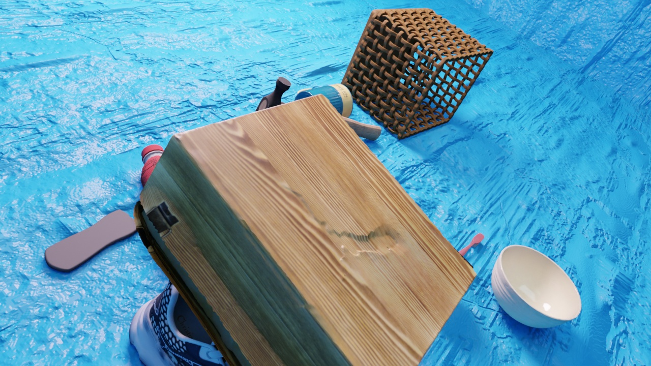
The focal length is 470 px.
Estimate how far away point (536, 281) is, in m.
0.763
